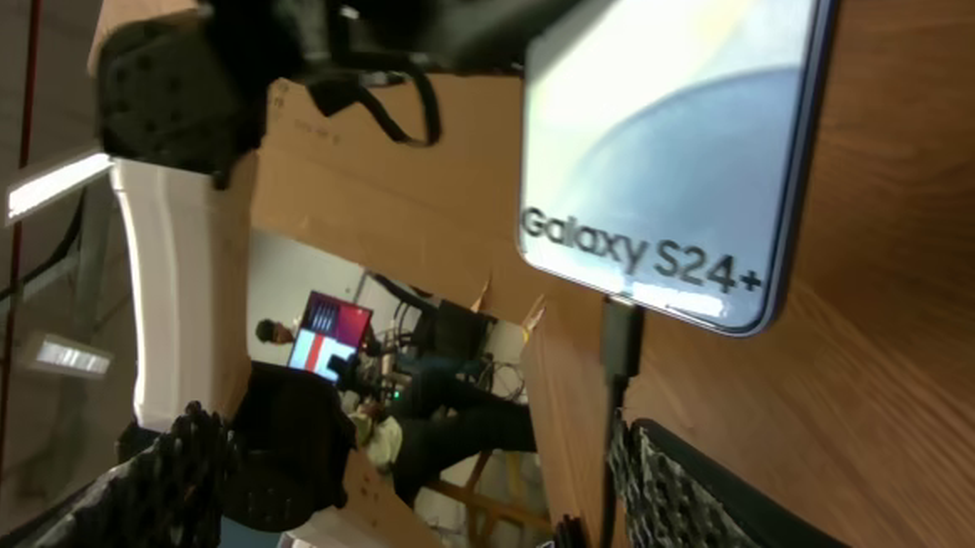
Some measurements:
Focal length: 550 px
<question>in gripper-cam coordinates, is the phone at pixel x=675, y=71 an up move or a down move?
[1] down [2] up</question>
<answer>2</answer>
<question>what's the forward distance to the phone from the fingertips along the gripper's pointing direction
[1] 32 cm [2] 5 cm [3] 17 cm [4] 9 cm</question>
<answer>2</answer>
<question>Which way should I jog the tool to line it up with the phone, left or right?
[1] right [2] left</question>
<answer>1</answer>
